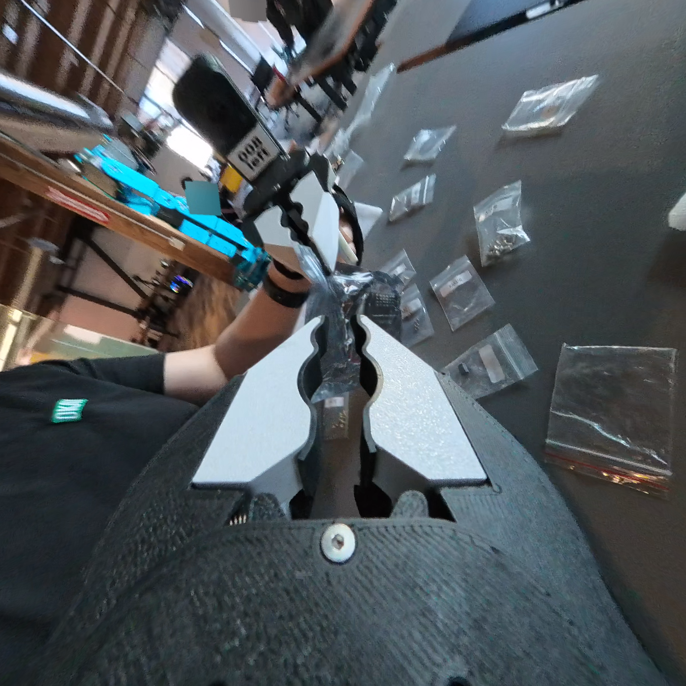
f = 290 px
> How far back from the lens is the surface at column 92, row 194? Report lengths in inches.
109.4 in.
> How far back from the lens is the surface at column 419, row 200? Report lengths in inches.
13.4 in.
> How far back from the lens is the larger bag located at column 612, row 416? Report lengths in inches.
6.2 in.
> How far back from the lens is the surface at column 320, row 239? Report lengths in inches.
7.0 in.
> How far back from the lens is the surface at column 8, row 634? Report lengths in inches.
7.8 in.
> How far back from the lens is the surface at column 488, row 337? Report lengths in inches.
8.8 in.
